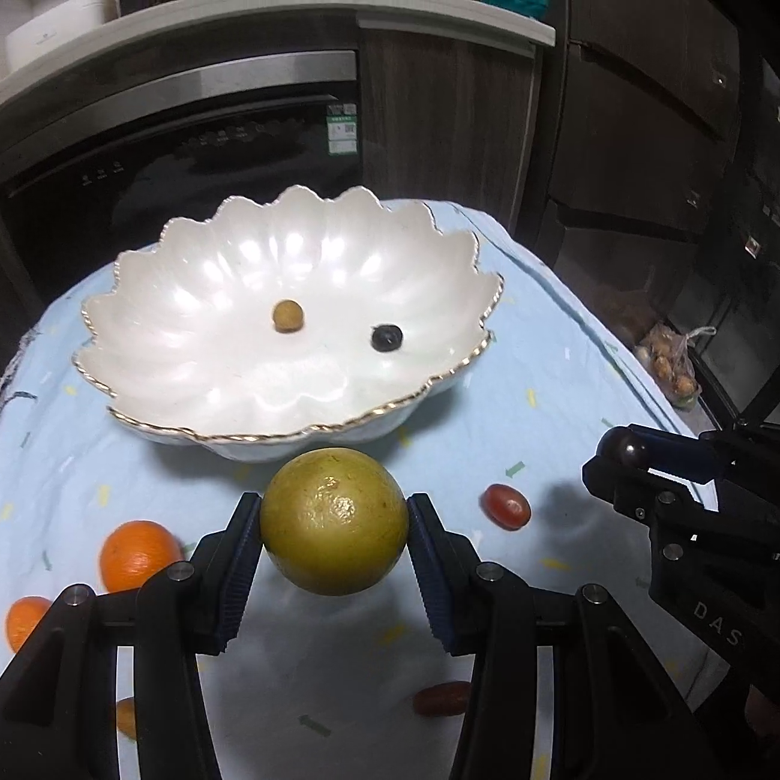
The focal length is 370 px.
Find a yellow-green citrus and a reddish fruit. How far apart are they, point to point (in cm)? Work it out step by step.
Yellow-green citrus: at (334, 521), depth ~ 9.3 cm
Reddish fruit: at (441, 698), depth ~ 11.6 cm
Offset across the image ~ 10.3 cm
Depth offset = 11.6 - 9.3 = 2.3 cm
Straight-line distance = sqrt(offset across the image**2 + depth offset**2) = sqrt(10.3**2 + 2.3**2) = 10.6 cm
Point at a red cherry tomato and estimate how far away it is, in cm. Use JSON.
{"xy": [505, 507], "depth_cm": 17.2}
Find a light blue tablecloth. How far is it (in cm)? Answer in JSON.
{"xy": [549, 372], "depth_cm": 23.8}
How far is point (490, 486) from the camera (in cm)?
18.2
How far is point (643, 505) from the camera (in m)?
0.099
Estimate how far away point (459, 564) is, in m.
0.077
